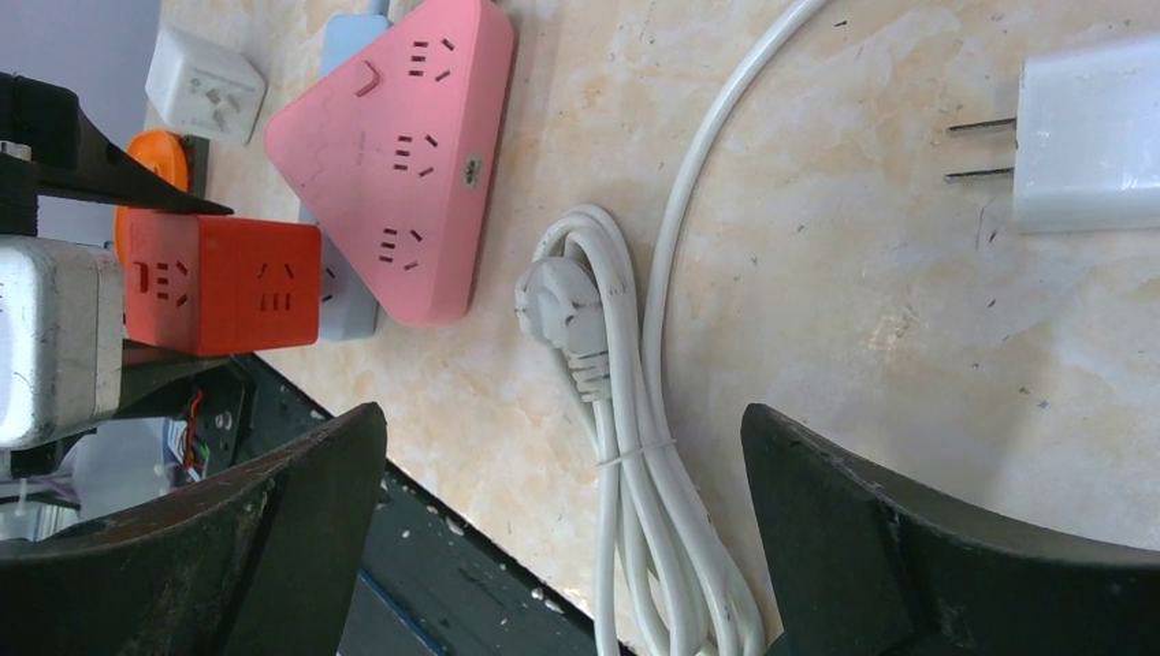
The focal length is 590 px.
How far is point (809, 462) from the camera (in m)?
0.11
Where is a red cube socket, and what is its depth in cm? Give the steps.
Position in the image: (223, 272)
Endpoints: (216, 355), (226, 218)
Span in the image = sqrt((226 - 216)^2 + (355 - 218)^2) = 137 px
True span ≈ 5.8 cm
Distance = focal length * true span / span in the image = 590 * 5.8 / 137 = 25.0 cm
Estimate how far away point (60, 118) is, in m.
0.16
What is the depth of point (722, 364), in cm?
21.1
